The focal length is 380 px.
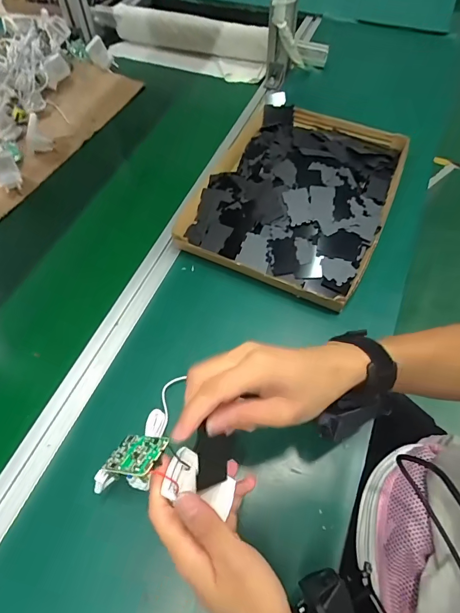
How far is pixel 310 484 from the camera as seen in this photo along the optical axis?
0.385 meters

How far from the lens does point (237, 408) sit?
271mm

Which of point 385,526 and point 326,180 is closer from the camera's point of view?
point 385,526

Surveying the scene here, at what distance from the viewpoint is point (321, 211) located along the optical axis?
1.665 feet

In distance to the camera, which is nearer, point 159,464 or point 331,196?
point 159,464

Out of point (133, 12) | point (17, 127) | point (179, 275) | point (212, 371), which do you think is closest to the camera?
point (212, 371)

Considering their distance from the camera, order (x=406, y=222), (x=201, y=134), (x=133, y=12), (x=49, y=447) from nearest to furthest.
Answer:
(x=49, y=447), (x=133, y=12), (x=201, y=134), (x=406, y=222)

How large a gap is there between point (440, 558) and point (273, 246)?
38.8 cm

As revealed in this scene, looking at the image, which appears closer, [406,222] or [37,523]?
[37,523]

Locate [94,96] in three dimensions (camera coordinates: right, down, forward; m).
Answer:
(-0.267, -0.415, 0.743)

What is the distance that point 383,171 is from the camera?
0.590m

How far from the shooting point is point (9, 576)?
14.85 inches

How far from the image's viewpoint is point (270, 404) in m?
0.276

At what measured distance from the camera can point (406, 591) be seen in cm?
40.7

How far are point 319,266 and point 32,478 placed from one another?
406 millimetres

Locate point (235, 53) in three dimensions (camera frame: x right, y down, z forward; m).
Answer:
(0.011, -0.539, 0.800)

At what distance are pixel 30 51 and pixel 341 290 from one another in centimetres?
72.9

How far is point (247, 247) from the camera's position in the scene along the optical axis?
505mm

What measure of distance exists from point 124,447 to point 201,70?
780mm

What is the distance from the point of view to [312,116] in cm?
64.0

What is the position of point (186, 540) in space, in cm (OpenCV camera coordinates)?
(-3.0, 15.8, 25.4)

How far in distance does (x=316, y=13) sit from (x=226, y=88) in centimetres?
30.8

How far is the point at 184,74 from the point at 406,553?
919 mm
